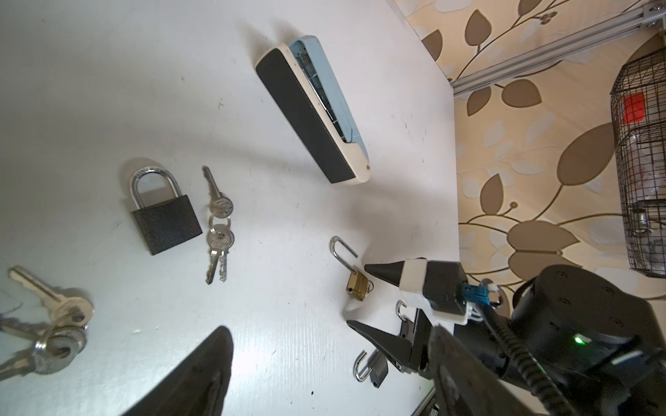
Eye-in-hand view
Suppose the wrist-camera picture is spun 180 degrees. Of the key seen at (70, 309) or the blue-grey stapler, which ends up closer to the image's bottom? The blue-grey stapler.
Sweeping your gaze from the left side of the picture, which of the blue-grey stapler or the key seen at (70, 309) would you notice later? The blue-grey stapler.
If the black padlock seen at (167, 223) were turned to face toward the brass padlock seen at (359, 286), which way would it face in the image, left or right? Right.
Would a person facing the camera see the key seen at (70, 309) to the left of the brass padlock seen at (359, 286)? No.
If a divider were set up midway between the blue-grey stapler and the black padlock seen at (167, 223), which compartment would the black padlock seen at (167, 223) end up in, from the camera's view: left or right? Left.
Rebuilding this photo as paper cutout layers, should the brass padlock seen at (359, 286) be placed in front of the key seen at (70, 309)? No.
